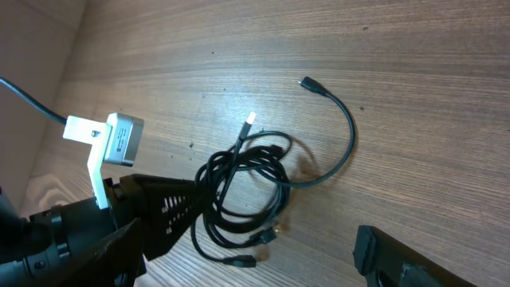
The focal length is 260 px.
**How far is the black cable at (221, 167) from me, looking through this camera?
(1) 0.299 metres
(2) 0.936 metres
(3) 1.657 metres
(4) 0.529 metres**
1

